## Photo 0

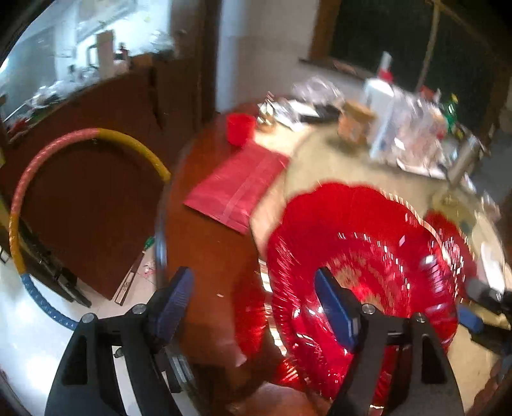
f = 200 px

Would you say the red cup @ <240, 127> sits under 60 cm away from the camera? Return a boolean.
True
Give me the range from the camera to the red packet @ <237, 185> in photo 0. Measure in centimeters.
25.2 cm
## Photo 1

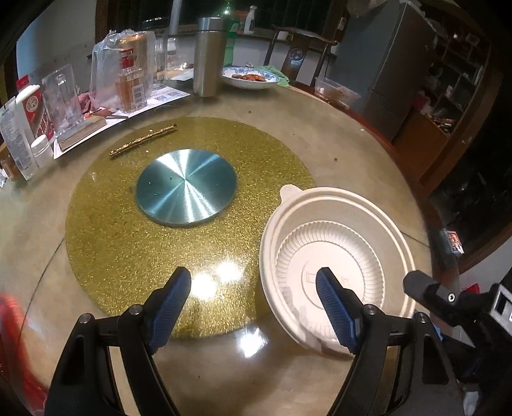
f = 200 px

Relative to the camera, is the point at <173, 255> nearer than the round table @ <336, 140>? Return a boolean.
True
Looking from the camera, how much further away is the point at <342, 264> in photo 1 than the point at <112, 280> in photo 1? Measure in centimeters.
3.8 cm
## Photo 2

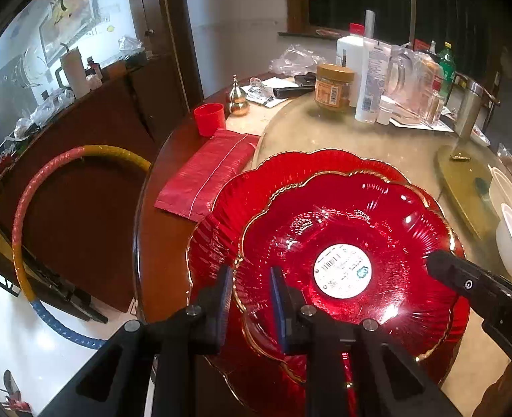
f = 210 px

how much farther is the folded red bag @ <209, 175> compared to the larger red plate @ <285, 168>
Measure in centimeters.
8.7 cm
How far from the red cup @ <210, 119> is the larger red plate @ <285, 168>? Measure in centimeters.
22.0 cm
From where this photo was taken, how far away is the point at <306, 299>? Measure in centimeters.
13.1 cm
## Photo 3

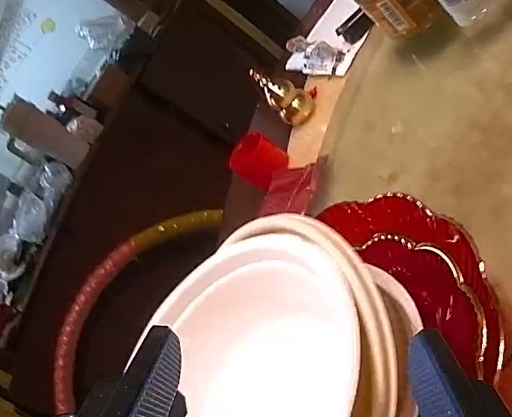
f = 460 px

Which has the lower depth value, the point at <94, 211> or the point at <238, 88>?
The point at <94, 211>
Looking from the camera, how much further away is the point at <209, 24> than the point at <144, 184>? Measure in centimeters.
27.3 cm
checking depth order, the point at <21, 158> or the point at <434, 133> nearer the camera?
The point at <434, 133>
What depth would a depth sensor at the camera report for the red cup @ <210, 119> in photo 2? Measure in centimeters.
32.2 cm
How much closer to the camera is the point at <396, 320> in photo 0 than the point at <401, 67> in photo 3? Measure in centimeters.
37.1 cm
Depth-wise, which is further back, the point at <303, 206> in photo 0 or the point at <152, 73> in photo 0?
The point at <152, 73> in photo 0
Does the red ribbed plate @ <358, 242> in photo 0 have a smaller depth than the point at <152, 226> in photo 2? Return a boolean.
True
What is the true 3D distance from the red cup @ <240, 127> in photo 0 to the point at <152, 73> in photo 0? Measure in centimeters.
87.4 cm
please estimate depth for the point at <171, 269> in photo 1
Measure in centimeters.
16.3 cm
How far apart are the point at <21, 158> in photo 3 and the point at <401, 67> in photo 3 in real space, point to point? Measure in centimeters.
107.8 cm
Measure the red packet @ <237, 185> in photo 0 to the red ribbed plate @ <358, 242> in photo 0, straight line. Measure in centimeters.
16.1 cm
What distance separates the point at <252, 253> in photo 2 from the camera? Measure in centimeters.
13.9 cm
